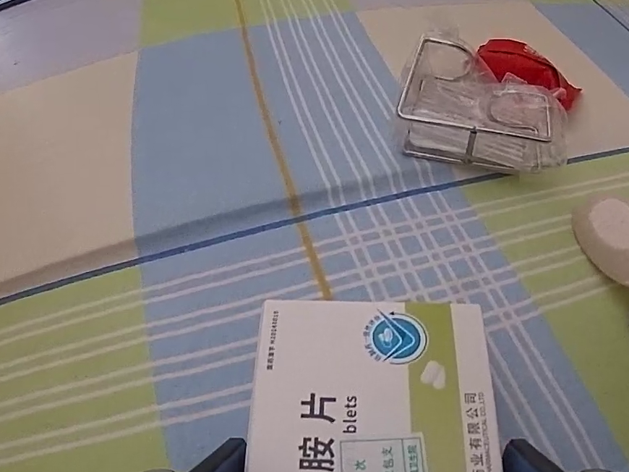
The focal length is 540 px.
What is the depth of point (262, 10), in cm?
32.0
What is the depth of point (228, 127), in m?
0.25
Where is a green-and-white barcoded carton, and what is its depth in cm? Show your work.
Pixel: (375, 449)
Edge pixels: (246, 452), (499, 457)
Span in the image = sqrt((499 - 246)**2 + (457 - 452)**2) = 253 px
Real span ~ 6.7 cm
Distance = focal length * real span / span in the image = 540 * 6.7 / 253 = 14.3 cm
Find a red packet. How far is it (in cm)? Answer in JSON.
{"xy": [507, 57], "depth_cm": 26.7}
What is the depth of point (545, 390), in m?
0.18
